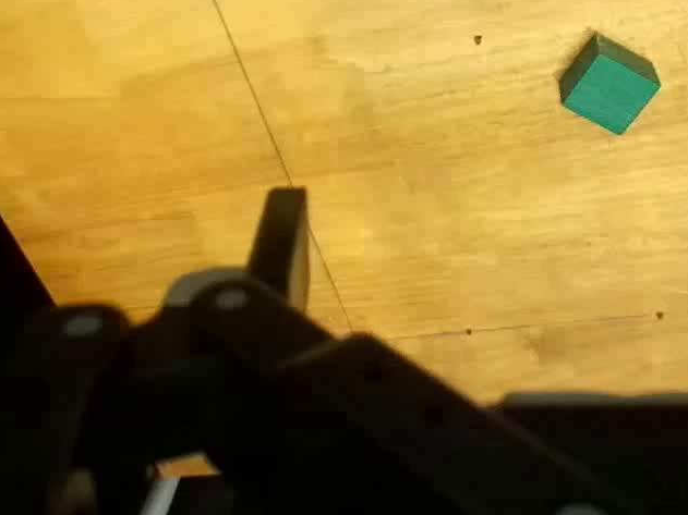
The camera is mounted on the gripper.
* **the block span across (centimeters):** 5.2
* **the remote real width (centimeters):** remote not visible
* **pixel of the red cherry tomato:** red cherry tomato not visible
